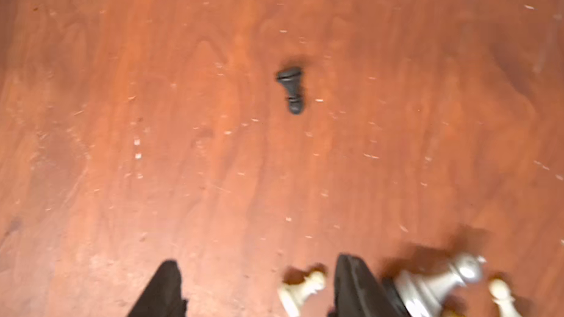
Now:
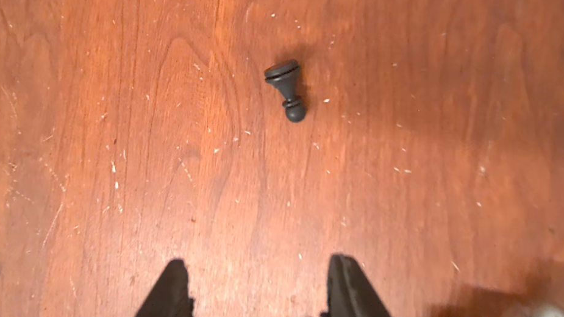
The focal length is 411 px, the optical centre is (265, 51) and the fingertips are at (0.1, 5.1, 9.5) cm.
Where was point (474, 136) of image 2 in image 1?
[424, 135]
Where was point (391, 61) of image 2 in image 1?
[370, 75]
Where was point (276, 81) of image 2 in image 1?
[285, 81]
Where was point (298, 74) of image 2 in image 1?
[300, 78]
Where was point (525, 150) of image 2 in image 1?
[458, 147]
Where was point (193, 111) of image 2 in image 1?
[211, 100]
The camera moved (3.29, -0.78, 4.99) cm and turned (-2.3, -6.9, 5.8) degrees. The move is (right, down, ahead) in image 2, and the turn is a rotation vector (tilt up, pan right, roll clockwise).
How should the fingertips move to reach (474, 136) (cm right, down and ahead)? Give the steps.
Same point in image 1: (424, 135)
Lens distortion: small, but non-square pixels can throw off triangulation
Estimated depth: about 15.6 cm
Right of the camera: about 8.0 cm
Down from the camera: about 3.0 cm
From the fingertips = (right, down, depth) - fingertips = (8.0, 3.0, 15.6) - (0.1, 5.1, 9.5) = (7.9, -2.1, 6.1) cm
Between the fingers? no
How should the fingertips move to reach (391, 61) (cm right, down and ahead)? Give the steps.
Same point in image 1: (370, 75)
Lens distortion: small
Corrected for the turn = (370, 75) rotated by (2.3, 6.9, -5.8) degrees = (426, 45)
Parallax in x = 426 - 391 = 35 px
Pixels from centre = 426 - 265 = 161 px
Depth = (focal length * move right - pixels from centre * move ahead) / parallax = (411 * 3.29 - 161 * 4.99) / 35 = (1352.19 - 803.39) / 35 = 548.8 / 35 = 15.7 cm
Right of the camera = (x - centre x) * depth / focal length = (391 - 265) * 15.7 / 411 = 4.8 cm
Down from the camera = (y - centre y) * depth / focal length = (61 - 51) * 15.7 / 411 = 0.4 cm
From the fingertips = (right, down, depth) - fingertips = (4.8, 0.4, 15.7) - (0.1, 5.1, 9.5) = (4.7, -4.7, 6.2) cm
Between the fingers? no
